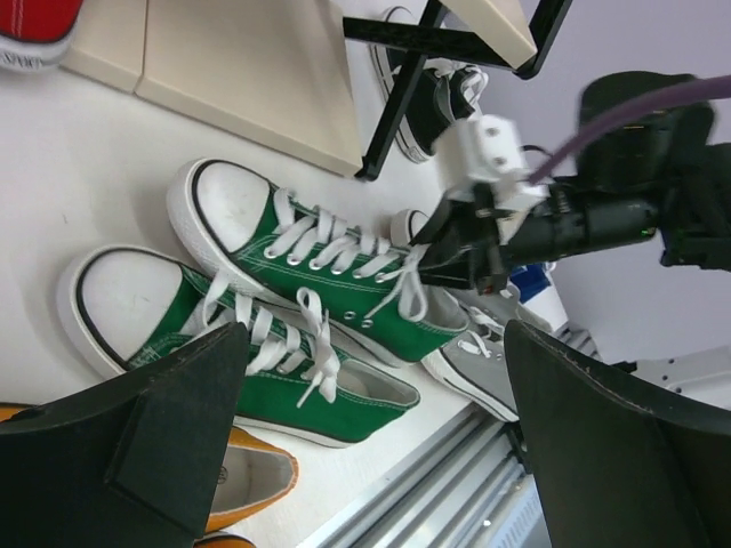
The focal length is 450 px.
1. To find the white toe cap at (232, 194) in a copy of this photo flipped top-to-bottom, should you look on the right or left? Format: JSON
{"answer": "left"}
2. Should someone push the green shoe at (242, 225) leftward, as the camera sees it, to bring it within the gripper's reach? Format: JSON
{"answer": "no"}
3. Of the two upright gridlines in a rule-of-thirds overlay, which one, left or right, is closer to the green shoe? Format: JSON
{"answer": "left"}
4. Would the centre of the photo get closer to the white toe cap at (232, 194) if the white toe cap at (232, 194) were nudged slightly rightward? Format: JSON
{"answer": "yes"}
